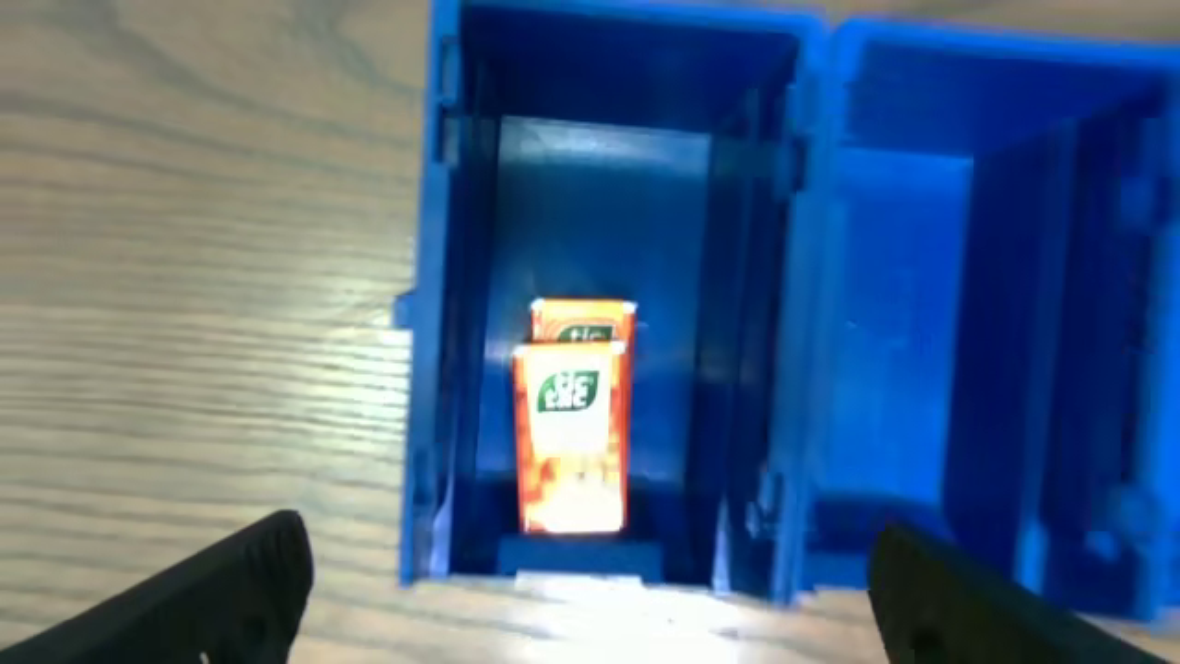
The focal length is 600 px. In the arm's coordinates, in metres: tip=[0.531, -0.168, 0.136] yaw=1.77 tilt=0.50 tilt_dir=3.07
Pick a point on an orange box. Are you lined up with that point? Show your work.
Orange box: at (574, 434)
Going straight down, the gripper lands at: (554, 447)
Offset right in the picture ≈ 0.007 m
Offset up in the picture ≈ 0.005 m
Picture right, in the arm's axes = (cos(yaw), sin(yaw)) = (cos(1.77), sin(1.77)) = (-0.198, 0.980)
Picture up, in the arm's axes = (-sin(yaw), cos(yaw)) = (-0.980, -0.198)
Move = offset right × picture right + offset up × picture up = 0.007 × (-0.198, 0.980) + 0.005 × (-0.980, -0.198) = (-0.006, 0.006) m
Goal = tip + move = (0.531, -0.168) + (-0.006, 0.006) = (0.525, -0.162) m
Length of the move = √((-0.006)² + 0.006²) = 0.008 m
Lined up (within 0.02 m)? 0.008 < 0.02, so yes
